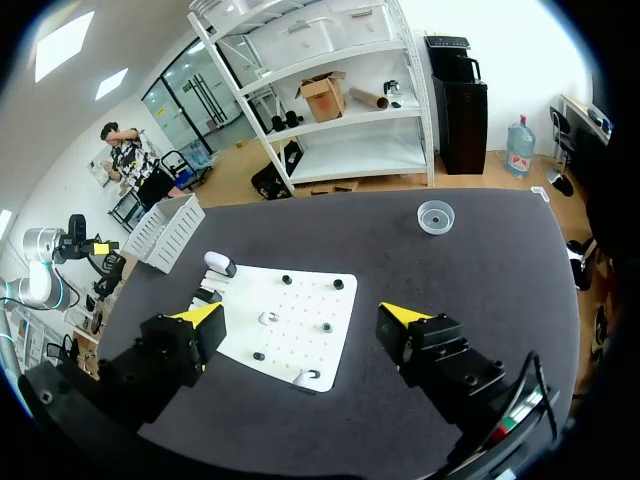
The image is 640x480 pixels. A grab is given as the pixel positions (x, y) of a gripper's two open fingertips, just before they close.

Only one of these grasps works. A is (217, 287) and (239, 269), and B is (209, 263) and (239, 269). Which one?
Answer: B

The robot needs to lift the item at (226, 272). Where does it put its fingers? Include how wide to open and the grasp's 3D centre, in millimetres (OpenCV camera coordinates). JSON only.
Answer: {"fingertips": [[207, 278], [240, 253]], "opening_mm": 81, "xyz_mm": [-152, 59, 358]}

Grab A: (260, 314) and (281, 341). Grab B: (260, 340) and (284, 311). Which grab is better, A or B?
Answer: A

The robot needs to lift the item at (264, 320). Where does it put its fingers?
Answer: [[258, 324], [287, 319]]

